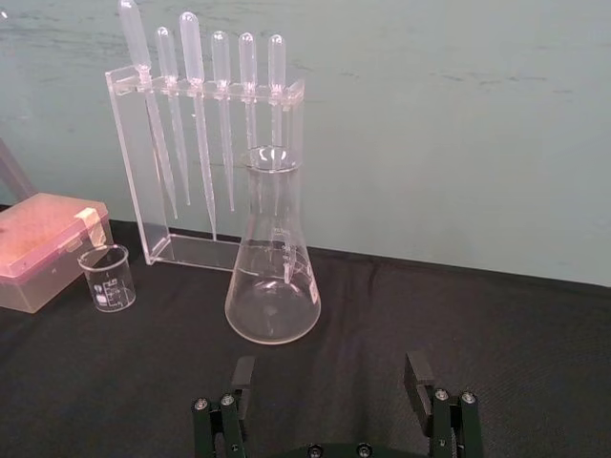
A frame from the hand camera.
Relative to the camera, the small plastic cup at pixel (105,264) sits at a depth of 34.0 centimeters.
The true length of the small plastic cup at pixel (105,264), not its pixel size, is 6.1 centimeters.
